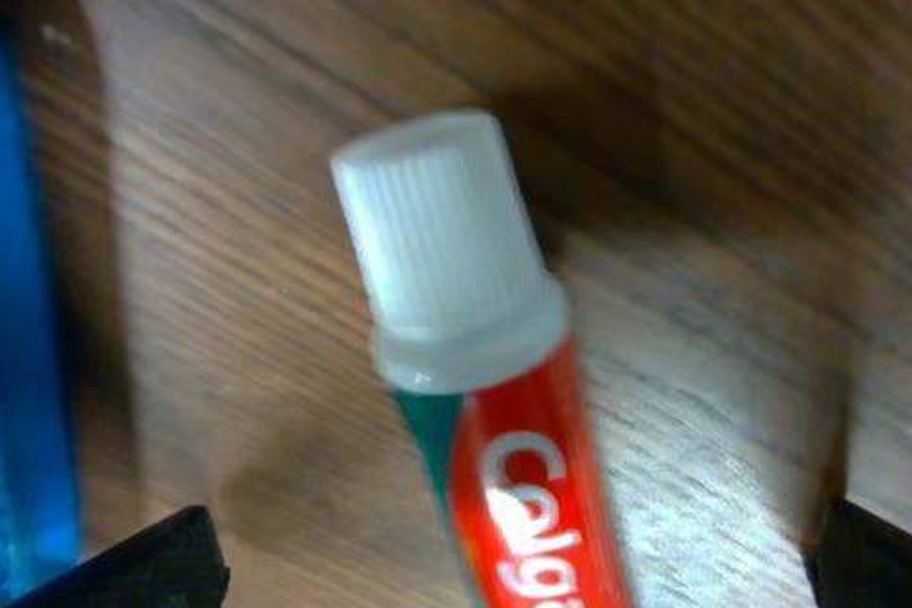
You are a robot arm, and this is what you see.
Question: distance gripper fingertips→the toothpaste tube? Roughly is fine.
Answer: 51mm

